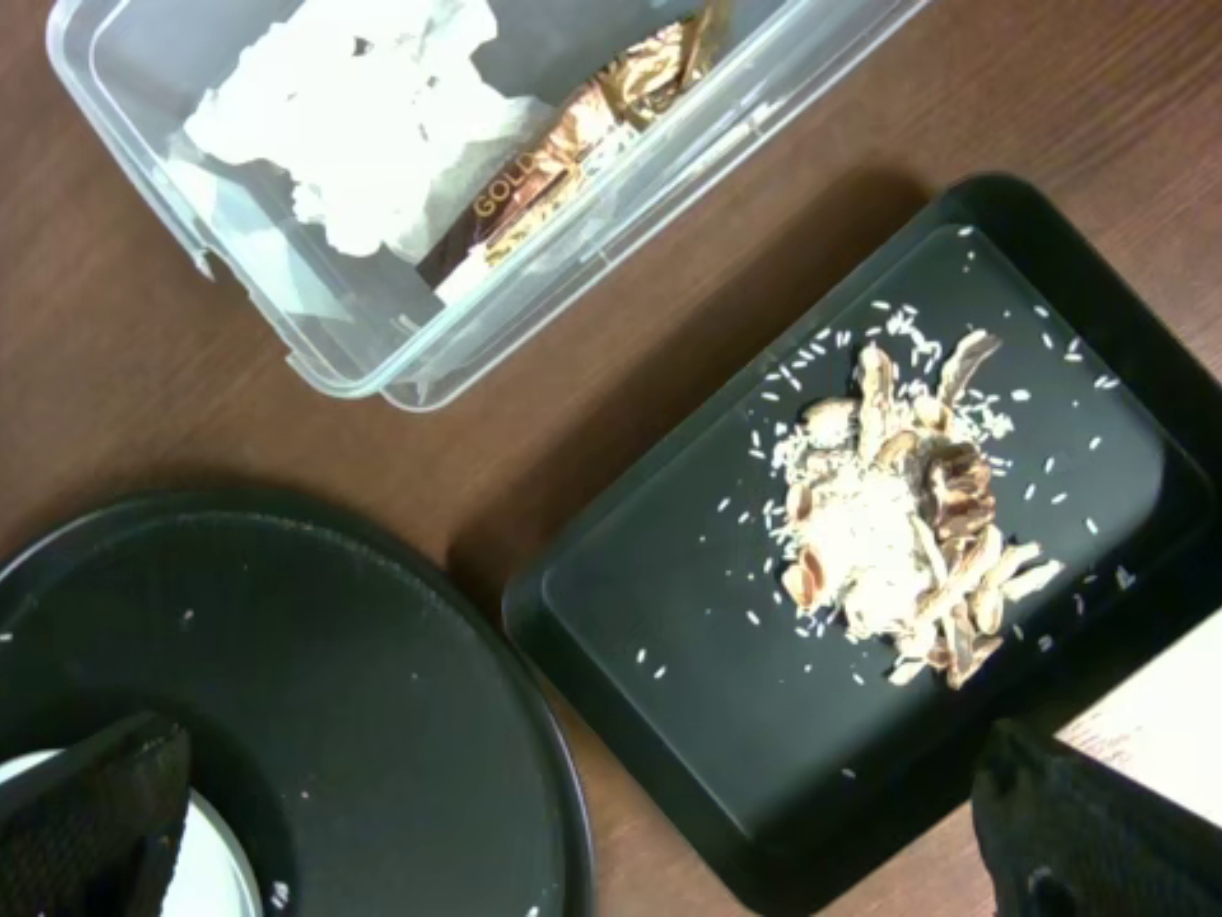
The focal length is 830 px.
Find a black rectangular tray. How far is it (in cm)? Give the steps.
Pixel: (800, 762)
Endpoints: (647, 786), (1165, 330)
Size in the image = √((1165 - 647)² + (786 - 330)²) = 690 px
Real size ≈ 27.7 cm
Depth = focal length · real size / size in the image = 830 · 27.7 / 690 = 33.3 cm
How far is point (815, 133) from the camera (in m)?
0.360
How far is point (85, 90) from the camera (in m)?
0.298
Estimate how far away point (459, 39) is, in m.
0.345
